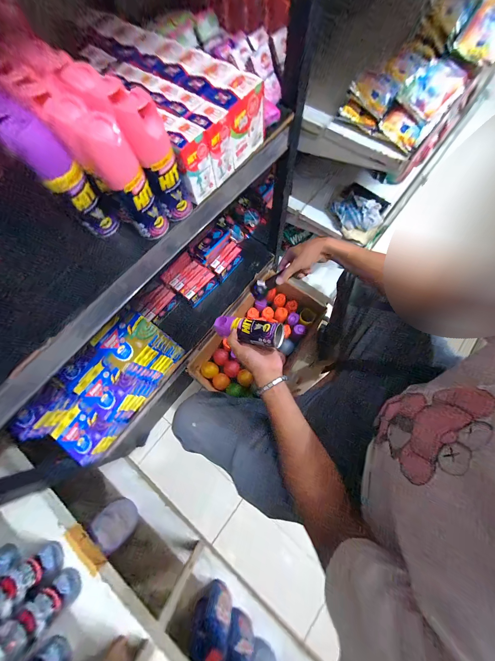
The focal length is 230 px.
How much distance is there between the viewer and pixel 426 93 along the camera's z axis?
0.44 metres

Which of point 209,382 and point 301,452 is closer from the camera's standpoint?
point 301,452

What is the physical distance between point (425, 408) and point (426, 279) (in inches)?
74.72

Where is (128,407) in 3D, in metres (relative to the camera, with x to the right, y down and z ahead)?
(-0.357, 0.230, 0.677)

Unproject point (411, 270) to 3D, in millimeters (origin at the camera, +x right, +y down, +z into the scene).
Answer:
(1260, -456, 1730)

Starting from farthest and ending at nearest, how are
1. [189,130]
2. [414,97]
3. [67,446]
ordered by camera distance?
[67,446], [414,97], [189,130]

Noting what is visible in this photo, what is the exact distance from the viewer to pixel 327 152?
21.76 inches

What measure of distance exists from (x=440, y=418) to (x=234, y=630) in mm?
908

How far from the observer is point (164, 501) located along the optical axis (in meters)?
0.86

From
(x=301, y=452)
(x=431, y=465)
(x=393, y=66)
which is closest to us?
(x=431, y=465)

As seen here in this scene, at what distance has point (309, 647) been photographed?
28.31 inches

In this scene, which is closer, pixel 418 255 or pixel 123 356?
pixel 123 356

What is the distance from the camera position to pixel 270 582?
0.81 m

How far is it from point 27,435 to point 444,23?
4.600ft

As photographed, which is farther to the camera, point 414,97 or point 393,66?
point 393,66

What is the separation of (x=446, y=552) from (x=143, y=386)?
67.2cm

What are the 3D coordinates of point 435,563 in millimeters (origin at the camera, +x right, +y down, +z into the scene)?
(146, 180, 175)

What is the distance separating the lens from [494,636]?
5.18 inches

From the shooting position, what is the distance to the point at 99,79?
0.28 m

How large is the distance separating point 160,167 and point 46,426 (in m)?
0.71

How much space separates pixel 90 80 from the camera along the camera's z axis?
0.909 ft

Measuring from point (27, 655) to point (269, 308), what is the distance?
3.249 feet

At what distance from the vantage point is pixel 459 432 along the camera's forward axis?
8.92 inches
